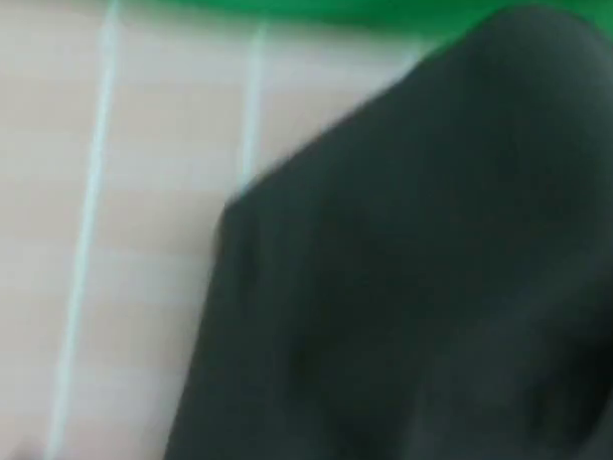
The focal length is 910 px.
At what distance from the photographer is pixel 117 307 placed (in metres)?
0.265

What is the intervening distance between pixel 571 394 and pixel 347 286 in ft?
0.216

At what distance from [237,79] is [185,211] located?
46mm

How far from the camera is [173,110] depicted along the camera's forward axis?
28.4cm

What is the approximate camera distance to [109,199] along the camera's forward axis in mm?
275

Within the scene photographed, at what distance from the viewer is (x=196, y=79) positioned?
287mm

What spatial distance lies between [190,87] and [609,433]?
158 mm

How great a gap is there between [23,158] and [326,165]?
0.308 ft

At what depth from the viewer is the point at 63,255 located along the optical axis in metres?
0.270

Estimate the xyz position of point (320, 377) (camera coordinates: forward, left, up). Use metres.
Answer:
(0.245, -0.004, -0.040)

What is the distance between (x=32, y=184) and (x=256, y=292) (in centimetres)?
7.9

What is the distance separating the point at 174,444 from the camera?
0.250 metres

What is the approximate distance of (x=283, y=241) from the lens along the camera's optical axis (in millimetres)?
259

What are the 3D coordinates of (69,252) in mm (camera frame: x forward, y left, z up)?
(270, 71, -7)

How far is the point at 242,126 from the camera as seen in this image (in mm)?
282

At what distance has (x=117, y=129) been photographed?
0.282 metres

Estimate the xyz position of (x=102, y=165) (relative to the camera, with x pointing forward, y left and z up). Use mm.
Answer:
(278, 63, 20)

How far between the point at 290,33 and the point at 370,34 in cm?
2.5
